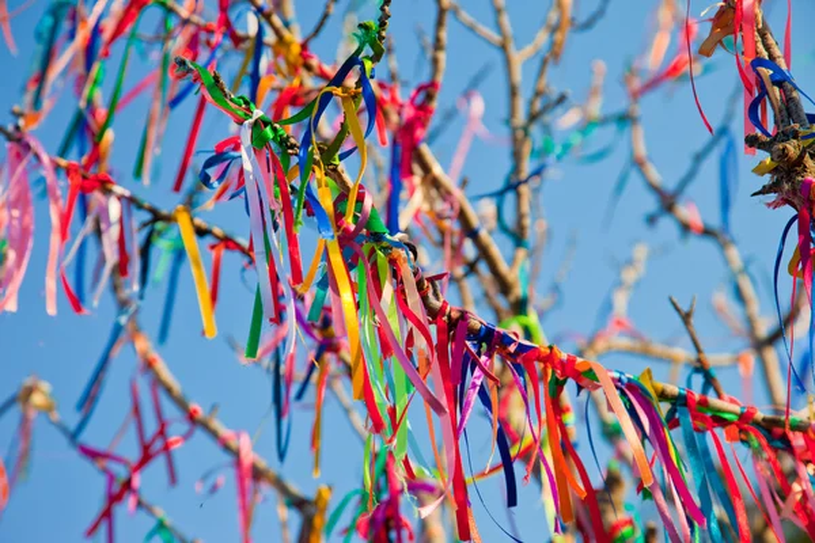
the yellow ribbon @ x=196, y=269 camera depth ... 1.236 meters
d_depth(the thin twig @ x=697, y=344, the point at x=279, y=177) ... 0.321 meters
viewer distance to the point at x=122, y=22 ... 1.614 meters
